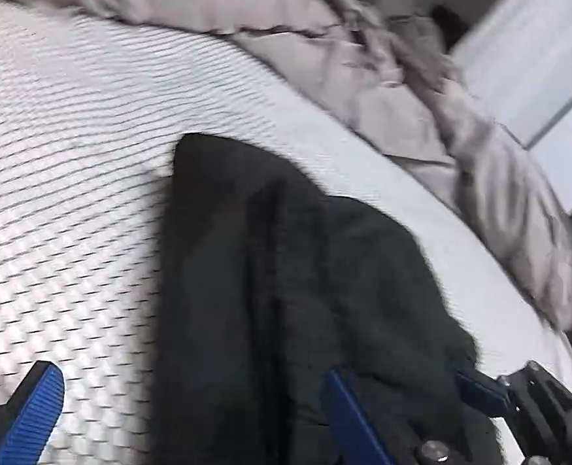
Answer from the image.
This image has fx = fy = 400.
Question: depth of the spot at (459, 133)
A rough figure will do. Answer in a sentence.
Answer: The camera depth at the spot at (459, 133) is 73 centimetres.

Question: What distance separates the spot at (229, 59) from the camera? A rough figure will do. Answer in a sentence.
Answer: The camera sees the spot at (229, 59) at a depth of 55 centimetres.

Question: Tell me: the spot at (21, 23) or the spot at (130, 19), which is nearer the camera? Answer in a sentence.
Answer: Of the spot at (21, 23) and the spot at (130, 19), the one in front from the camera's view is the spot at (21, 23).

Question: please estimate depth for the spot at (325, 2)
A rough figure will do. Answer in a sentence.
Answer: The image puts the spot at (325, 2) at a depth of 64 centimetres.

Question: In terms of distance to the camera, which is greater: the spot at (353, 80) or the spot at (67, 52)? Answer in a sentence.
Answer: Of the two, the spot at (353, 80) and the spot at (67, 52), the farther is the spot at (353, 80).

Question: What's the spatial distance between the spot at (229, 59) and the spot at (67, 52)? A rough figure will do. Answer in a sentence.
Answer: As the crow flies, the spot at (229, 59) to the spot at (67, 52) is 26 centimetres.

